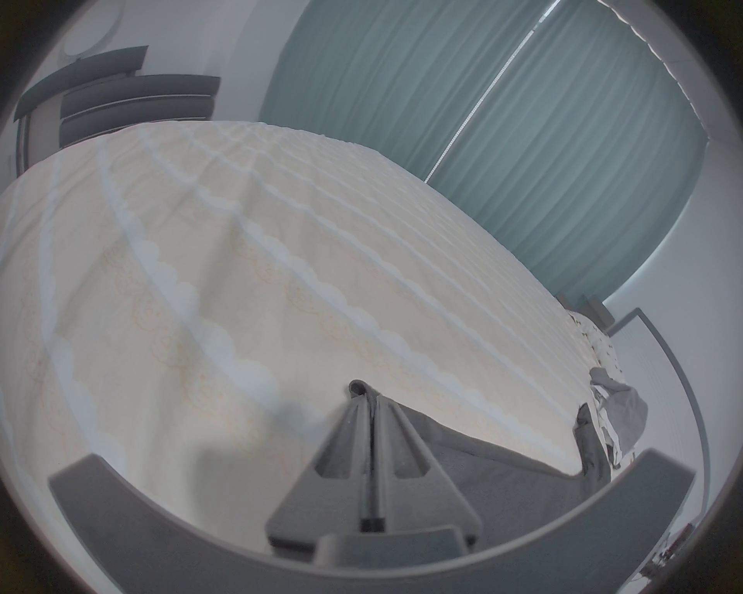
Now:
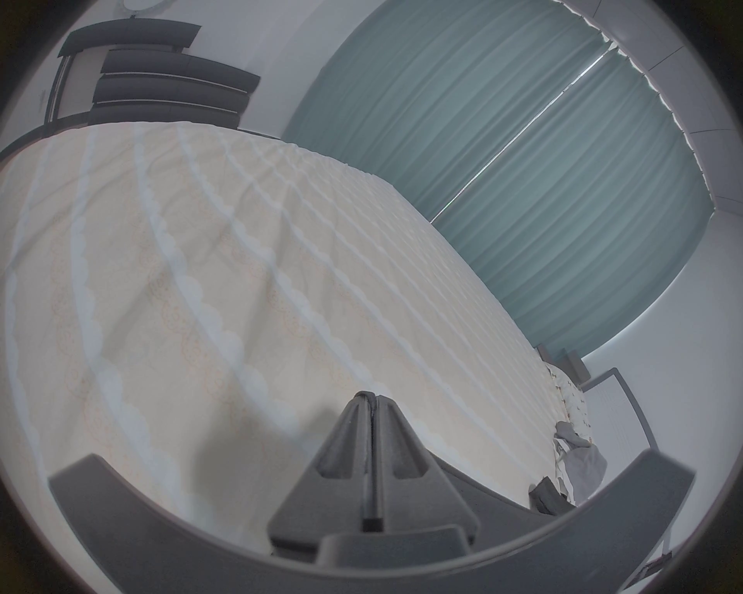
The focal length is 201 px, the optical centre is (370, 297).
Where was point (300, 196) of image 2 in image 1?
[273, 160]
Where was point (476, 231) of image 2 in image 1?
[473, 183]
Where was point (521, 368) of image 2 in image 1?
[546, 314]
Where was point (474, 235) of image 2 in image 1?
[472, 188]
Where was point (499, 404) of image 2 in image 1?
[533, 350]
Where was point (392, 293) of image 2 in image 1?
[390, 238]
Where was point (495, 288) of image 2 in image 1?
[504, 240]
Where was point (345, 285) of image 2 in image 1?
[331, 231]
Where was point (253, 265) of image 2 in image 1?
[217, 219]
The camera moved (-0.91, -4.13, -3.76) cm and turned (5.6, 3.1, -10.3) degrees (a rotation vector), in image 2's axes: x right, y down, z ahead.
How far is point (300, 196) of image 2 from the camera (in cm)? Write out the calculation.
Match in image 1: (273, 160)
Lens distortion: too large to triangulate
Depth by eye ~ 31.1 cm
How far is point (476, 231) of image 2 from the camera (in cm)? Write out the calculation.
Match in image 1: (473, 183)
Lens distortion: too large to triangulate
Depth by eye ~ 118.8 cm
